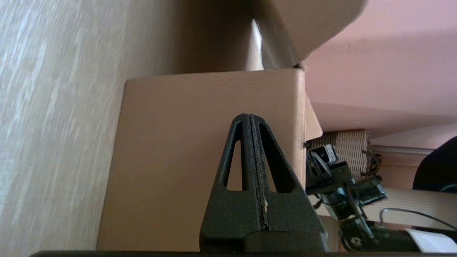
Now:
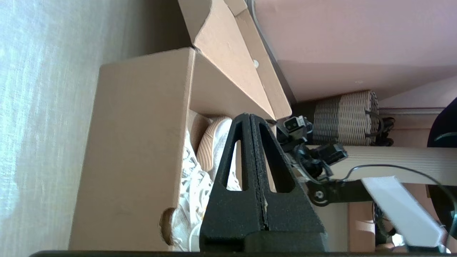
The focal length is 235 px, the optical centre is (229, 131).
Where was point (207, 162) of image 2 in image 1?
hidden
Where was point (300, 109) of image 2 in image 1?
hidden
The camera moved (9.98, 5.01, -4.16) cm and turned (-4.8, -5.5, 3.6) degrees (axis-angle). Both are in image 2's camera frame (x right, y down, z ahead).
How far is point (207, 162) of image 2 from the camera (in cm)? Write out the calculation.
Match in image 1: hidden, so can't triangulate
Depth by eye ≈ 33.7 cm
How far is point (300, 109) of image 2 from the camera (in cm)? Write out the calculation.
Match in image 1: hidden, so can't triangulate
Depth by eye ≈ 127.6 cm
